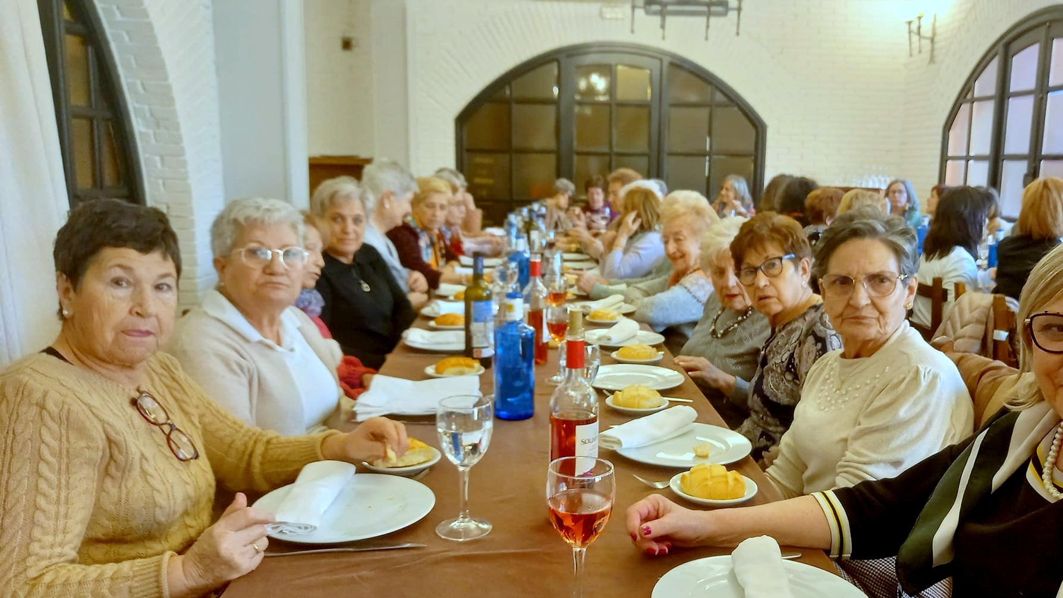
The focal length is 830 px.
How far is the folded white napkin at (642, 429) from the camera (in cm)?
188.3
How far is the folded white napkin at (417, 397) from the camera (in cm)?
219.1
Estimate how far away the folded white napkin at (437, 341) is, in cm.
302.1
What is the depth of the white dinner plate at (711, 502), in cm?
153.1
